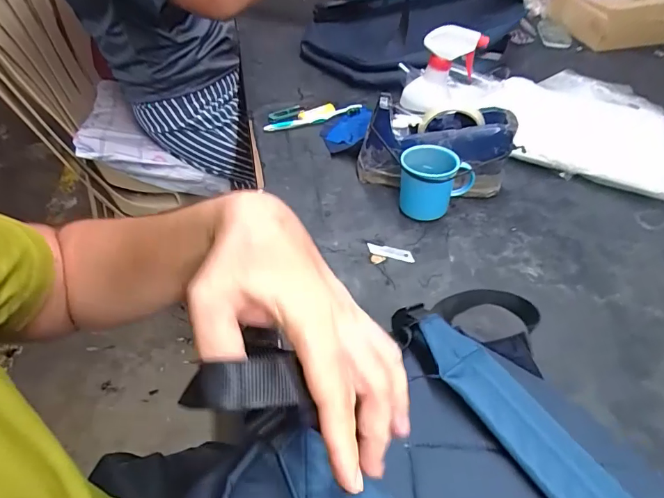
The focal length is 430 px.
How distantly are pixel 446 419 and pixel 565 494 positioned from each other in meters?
0.093

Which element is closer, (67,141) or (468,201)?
(468,201)

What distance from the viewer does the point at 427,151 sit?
59.0 cm

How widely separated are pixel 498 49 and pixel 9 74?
98.4 centimetres

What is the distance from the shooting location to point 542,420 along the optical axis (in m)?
0.344

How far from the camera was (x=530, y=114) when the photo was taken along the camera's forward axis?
0.712 m

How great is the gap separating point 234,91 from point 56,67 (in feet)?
1.618

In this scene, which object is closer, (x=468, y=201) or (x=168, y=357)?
(x=468, y=201)

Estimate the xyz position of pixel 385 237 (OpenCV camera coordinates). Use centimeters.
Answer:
(7.2, -1.5, 57.9)

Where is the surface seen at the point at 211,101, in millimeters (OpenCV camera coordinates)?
(-255, -313, 912)

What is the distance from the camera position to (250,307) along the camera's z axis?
0.817 ft

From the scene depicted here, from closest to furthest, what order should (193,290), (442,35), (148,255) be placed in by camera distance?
(193,290)
(148,255)
(442,35)

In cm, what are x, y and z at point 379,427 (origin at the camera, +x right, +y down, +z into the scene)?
(2.8, 10.5, 25.1)

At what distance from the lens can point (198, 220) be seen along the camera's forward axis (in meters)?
0.304

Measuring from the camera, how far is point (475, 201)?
2.088 feet

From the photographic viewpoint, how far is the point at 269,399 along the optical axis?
23.5 centimetres

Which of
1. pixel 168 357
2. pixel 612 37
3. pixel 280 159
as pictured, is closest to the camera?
pixel 280 159

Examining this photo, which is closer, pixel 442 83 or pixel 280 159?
pixel 442 83

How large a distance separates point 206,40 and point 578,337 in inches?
32.36

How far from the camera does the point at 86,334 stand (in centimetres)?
134.4

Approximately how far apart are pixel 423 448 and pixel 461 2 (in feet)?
3.187

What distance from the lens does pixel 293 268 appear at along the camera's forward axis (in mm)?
253

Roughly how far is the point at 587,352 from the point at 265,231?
0.404m
